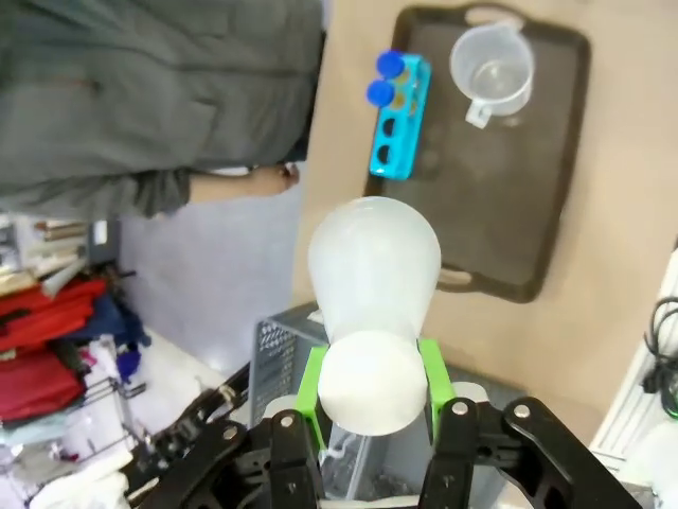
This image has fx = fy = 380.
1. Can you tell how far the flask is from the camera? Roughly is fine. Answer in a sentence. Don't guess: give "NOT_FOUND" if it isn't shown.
I'd estimate 176 mm.
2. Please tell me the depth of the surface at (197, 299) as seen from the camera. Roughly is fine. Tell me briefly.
About 2246 mm from the camera.
